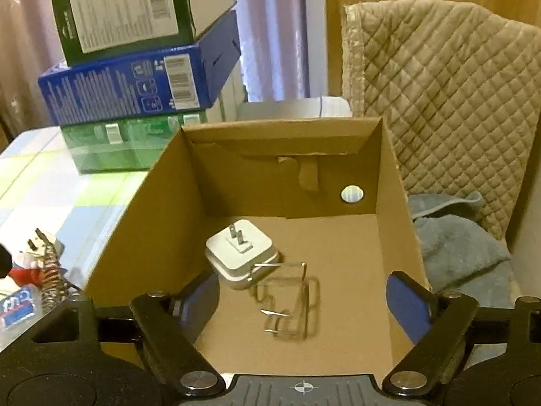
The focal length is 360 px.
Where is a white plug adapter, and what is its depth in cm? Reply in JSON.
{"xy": [241, 245], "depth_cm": 35.4}
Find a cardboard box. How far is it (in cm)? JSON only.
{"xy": [162, 0], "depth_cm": 35.8}
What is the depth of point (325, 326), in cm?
31.3
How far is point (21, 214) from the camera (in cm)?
45.9
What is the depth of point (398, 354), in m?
0.267
